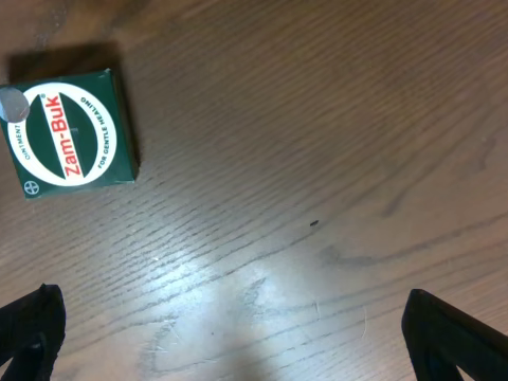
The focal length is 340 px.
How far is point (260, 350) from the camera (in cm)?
28.4
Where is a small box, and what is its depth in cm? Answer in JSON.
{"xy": [70, 143], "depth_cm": 18.3}
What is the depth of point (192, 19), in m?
0.195
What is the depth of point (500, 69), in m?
0.227
